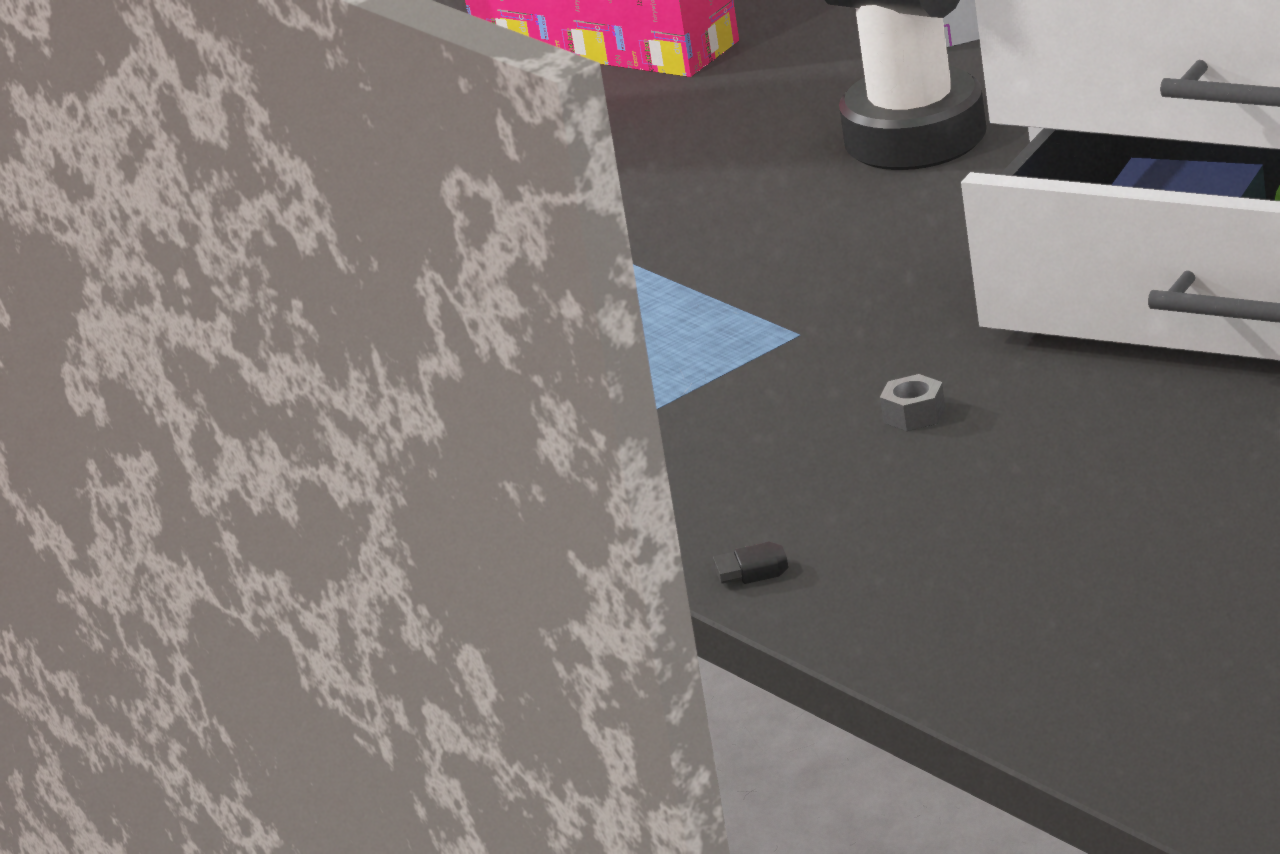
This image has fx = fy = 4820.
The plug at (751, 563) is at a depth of 8.5 feet.
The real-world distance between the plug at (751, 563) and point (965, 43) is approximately 2.3 feet.
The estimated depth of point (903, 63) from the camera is 9.9 feet.
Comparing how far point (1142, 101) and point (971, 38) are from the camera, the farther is point (971, 38).
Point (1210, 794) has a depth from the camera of 7.7 feet.
